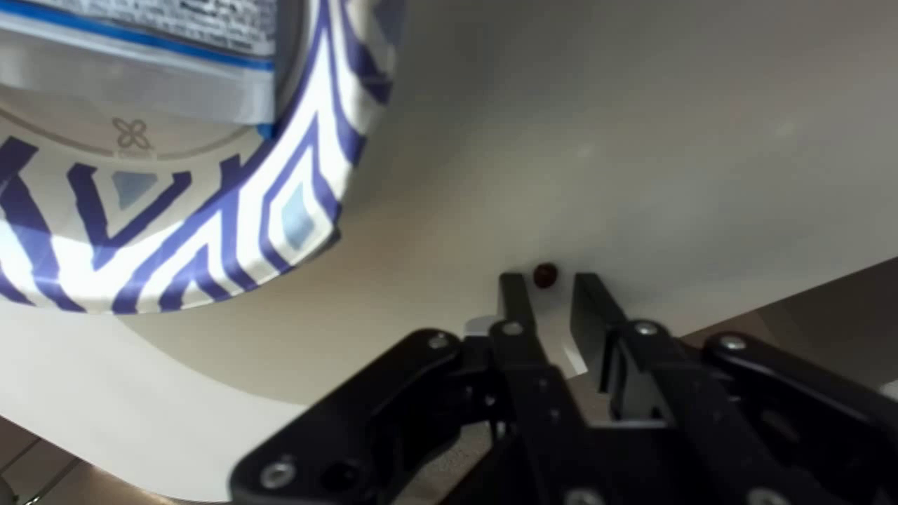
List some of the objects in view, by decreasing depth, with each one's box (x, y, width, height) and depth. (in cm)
1. small dark red bead: [532, 263, 26, 26]; 17.0 cm
2. blue patterned paper plate: [0, 0, 403, 314]; 13.6 cm
3. silver plastic packet: [0, 0, 276, 124]; 10.8 cm

